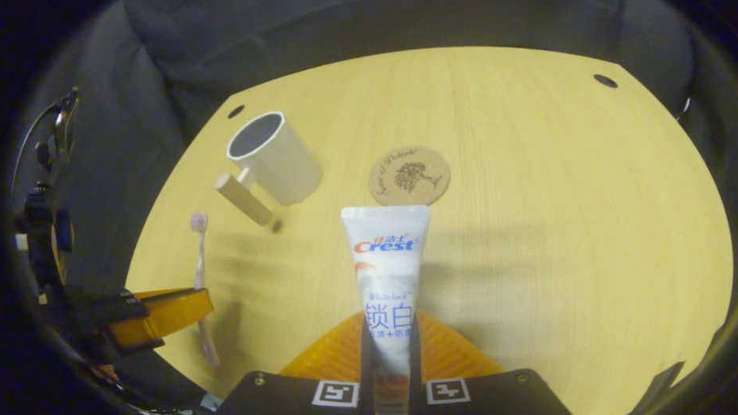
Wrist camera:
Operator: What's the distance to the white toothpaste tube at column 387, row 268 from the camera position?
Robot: 0.114 m
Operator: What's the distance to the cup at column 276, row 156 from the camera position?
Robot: 0.245 m
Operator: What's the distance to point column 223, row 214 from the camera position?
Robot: 0.344 m
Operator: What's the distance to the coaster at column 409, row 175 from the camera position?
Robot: 0.282 m
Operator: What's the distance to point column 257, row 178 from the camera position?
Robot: 0.256 m
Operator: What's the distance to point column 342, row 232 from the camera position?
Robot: 0.267 m
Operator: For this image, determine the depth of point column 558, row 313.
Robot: 0.156 m
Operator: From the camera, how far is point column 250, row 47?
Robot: 0.545 m
